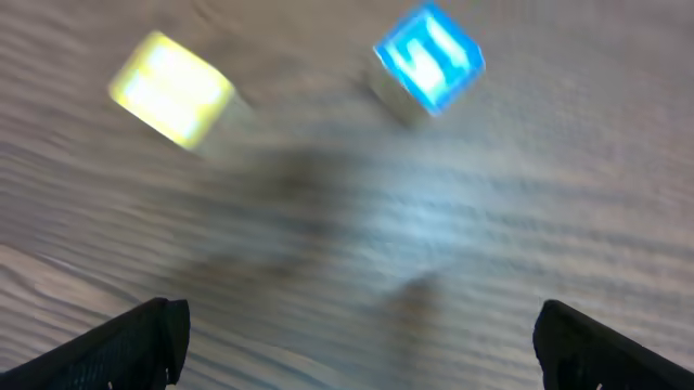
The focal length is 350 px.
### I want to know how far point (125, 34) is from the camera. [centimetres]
15.9 cm

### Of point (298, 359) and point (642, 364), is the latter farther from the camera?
nope

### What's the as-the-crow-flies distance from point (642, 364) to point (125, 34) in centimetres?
21.0 cm

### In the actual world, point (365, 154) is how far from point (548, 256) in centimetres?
9.3 cm

